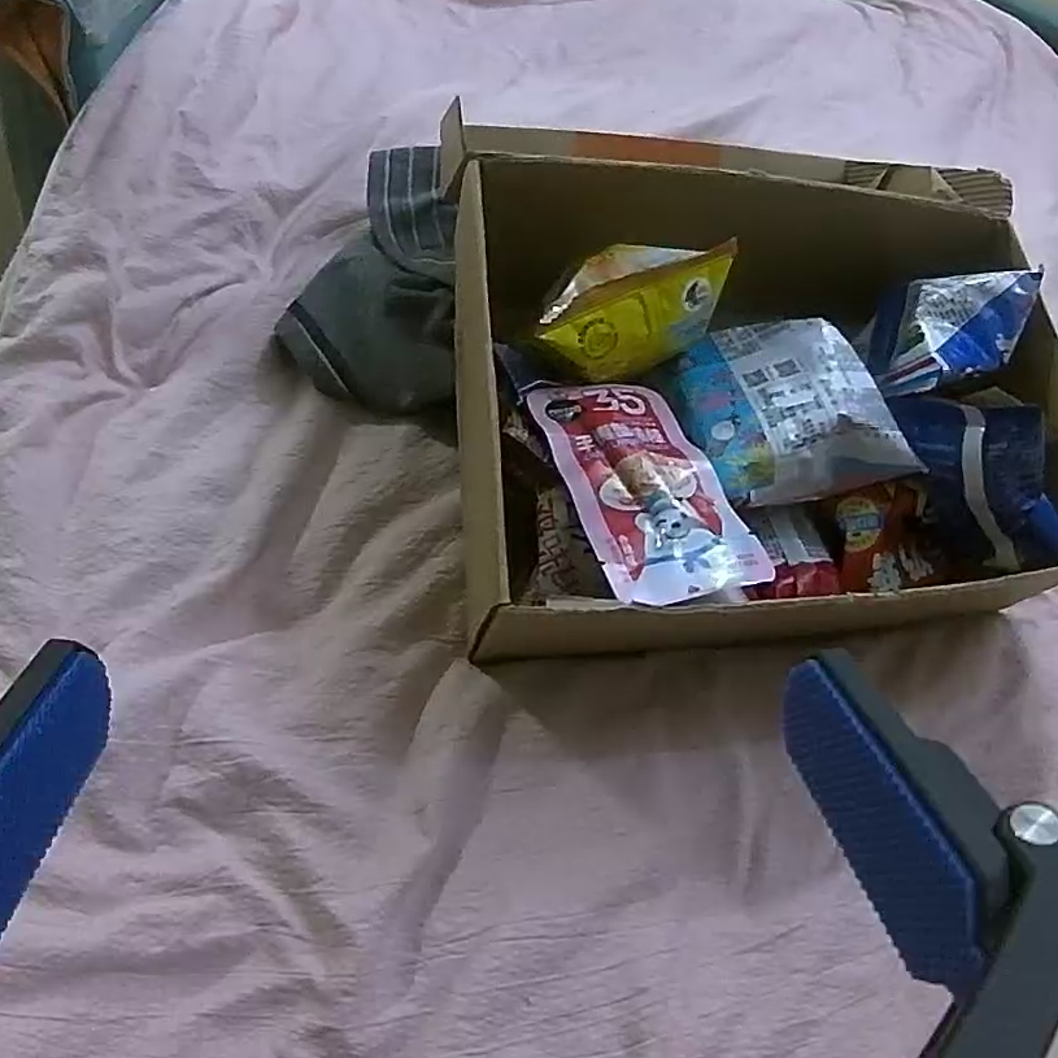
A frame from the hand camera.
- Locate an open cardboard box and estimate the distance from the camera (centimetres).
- (752,623), 25 cm
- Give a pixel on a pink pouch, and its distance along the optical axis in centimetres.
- (641,500), 27 cm
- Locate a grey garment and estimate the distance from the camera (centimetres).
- (382,318), 41 cm
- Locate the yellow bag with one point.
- (635,318)
